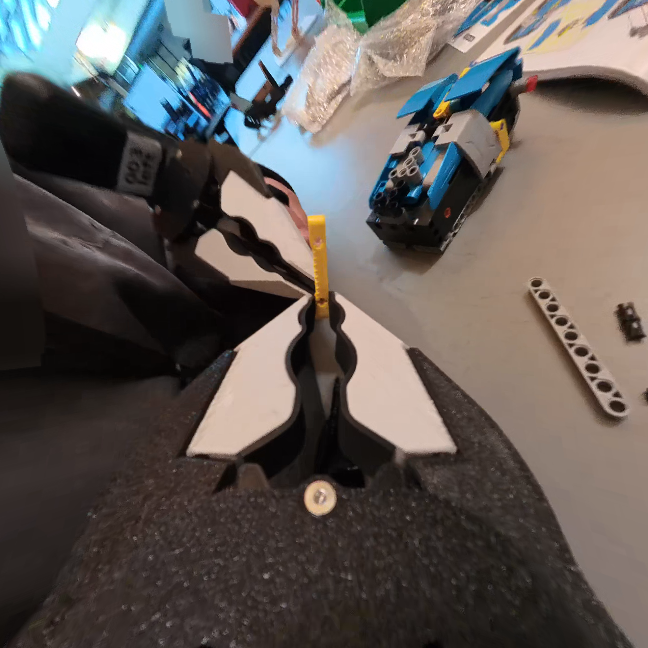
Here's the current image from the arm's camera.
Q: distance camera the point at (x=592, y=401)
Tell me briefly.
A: It's about 0.116 m away.
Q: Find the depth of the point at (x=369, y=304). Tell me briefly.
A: The camera is 0.219 m from the point at (x=369, y=304).
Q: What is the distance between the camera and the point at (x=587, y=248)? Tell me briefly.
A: It's roughly 0.140 m from the lens.
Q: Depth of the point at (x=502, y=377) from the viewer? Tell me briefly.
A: Roughly 0.141 m from the viewpoint.
